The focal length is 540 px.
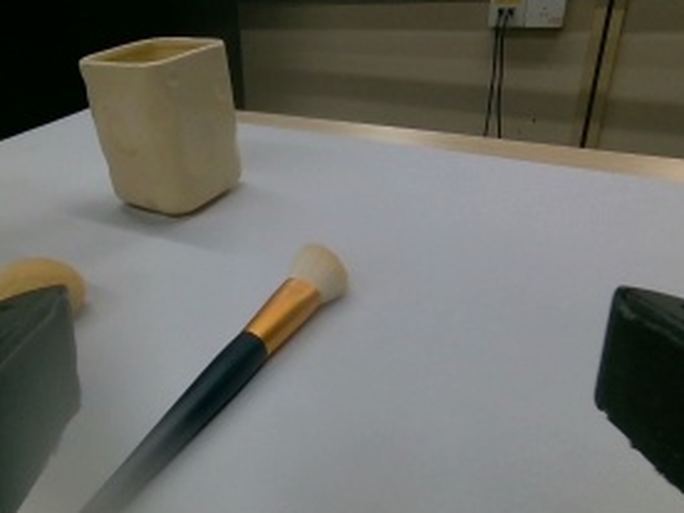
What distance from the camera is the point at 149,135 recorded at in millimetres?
343

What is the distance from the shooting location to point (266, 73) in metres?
1.742

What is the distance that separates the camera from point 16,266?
266 millimetres

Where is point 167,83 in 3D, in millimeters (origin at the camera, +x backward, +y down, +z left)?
(-331, -109, 110)

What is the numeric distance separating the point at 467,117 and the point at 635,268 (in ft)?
4.300

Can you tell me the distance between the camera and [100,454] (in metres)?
0.202

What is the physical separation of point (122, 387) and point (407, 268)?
164mm

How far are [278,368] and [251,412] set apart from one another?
0.093 feet

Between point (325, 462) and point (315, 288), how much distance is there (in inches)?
3.76

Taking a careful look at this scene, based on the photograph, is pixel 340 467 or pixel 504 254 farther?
pixel 504 254

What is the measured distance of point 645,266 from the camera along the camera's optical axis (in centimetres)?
30.4

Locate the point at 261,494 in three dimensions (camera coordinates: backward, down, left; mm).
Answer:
(-188, 85, 29)

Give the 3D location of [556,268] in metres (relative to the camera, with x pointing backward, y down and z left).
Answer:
(-0.305, 0.007, -0.115)

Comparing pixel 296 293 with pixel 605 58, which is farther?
pixel 605 58

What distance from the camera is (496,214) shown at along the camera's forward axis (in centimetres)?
36.2

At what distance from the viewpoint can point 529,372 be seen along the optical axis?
237 millimetres

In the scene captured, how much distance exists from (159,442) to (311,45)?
5.254 ft

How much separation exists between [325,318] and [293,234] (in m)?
0.094

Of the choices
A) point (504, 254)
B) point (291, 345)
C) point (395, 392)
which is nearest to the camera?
point (395, 392)

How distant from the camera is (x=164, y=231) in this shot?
0.363 metres

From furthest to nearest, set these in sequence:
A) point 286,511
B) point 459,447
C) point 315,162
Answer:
point 315,162 → point 459,447 → point 286,511

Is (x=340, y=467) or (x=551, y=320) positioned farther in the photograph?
(x=551, y=320)

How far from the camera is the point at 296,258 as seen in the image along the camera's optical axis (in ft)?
0.952
